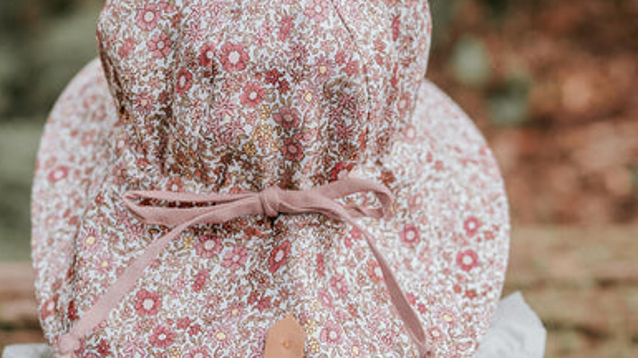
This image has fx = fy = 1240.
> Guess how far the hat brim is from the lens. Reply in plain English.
About 0.65 meters.
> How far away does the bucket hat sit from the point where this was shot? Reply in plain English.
The depth is 0.65 meters.
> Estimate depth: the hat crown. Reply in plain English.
0.61 meters from the camera.
